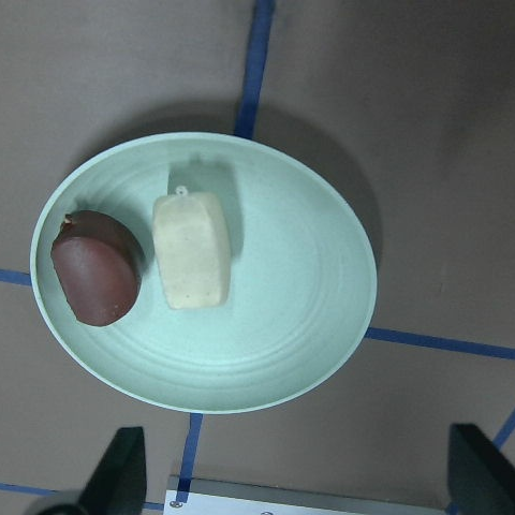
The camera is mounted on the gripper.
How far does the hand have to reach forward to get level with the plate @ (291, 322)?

6.5 in

